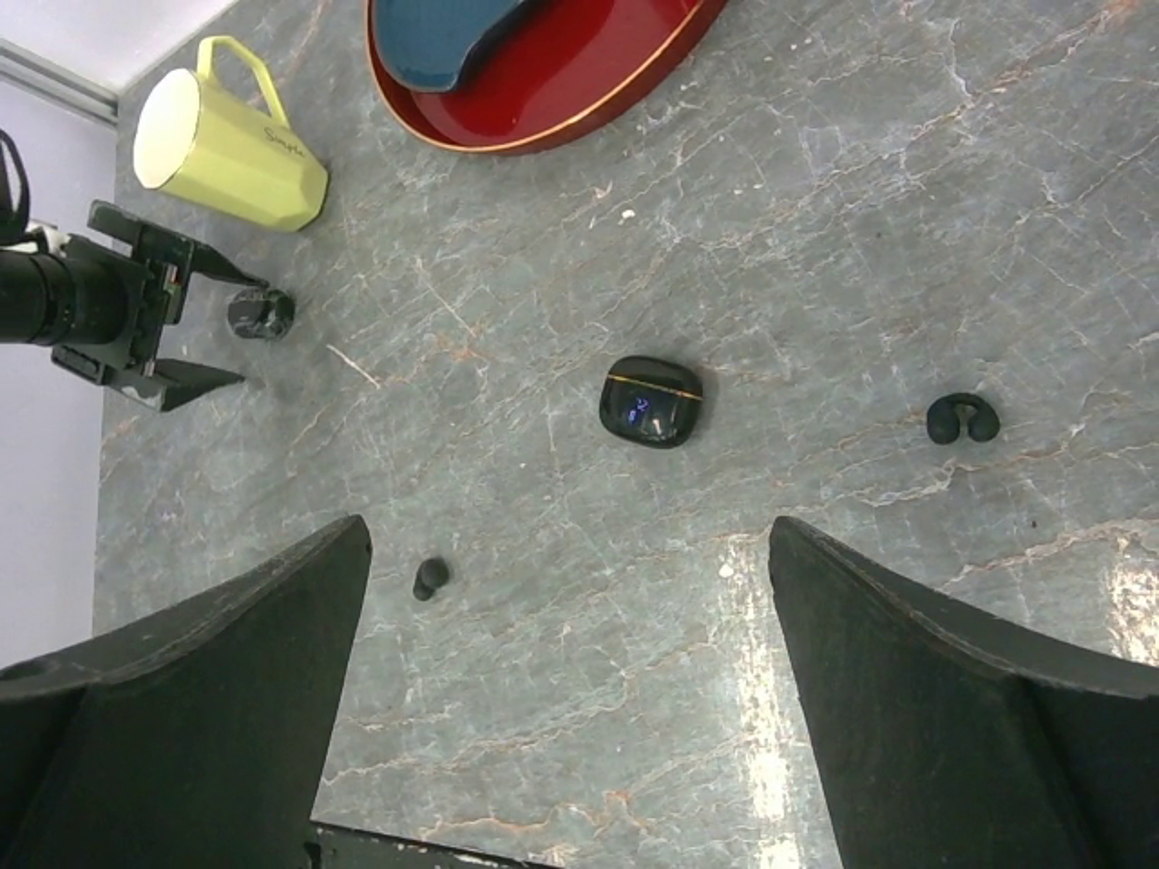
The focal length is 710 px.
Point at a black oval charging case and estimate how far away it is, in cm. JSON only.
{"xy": [649, 402], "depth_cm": 35.3}
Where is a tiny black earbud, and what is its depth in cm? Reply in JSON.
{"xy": [944, 417], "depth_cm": 29.2}
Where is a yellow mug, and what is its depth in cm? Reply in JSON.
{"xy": [207, 149], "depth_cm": 45.5}
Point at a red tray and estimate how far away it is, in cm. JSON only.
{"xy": [585, 58], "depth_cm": 42.2}
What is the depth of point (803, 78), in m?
0.35
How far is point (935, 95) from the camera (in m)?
0.32
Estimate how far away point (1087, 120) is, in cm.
28.6
